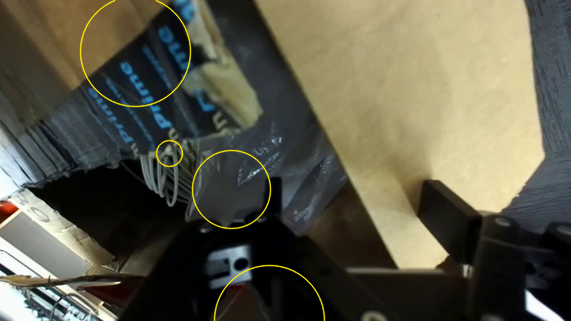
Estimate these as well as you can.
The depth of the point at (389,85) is 14.0 centimeters.
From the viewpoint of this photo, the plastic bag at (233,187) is 22.9 centimeters away.
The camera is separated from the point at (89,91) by 14.9 centimeters.
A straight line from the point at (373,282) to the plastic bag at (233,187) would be 15.0 centimeters long.
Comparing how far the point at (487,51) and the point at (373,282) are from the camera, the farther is the point at (487,51).
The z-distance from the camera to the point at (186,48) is 8.2 centimeters.
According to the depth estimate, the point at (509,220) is 12.2 centimeters from the camera.
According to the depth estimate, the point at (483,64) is 15.5 centimeters from the camera.
